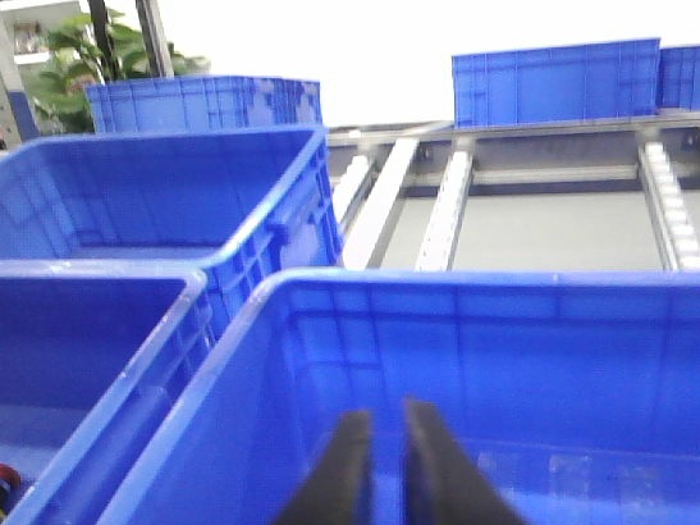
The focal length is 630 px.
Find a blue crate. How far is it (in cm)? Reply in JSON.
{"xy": [593, 81], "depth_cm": 136.0}
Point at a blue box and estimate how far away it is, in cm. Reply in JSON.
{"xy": [234, 205], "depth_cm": 83.5}
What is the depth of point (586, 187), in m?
1.05
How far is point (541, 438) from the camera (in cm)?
50.4
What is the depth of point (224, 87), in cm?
154.8
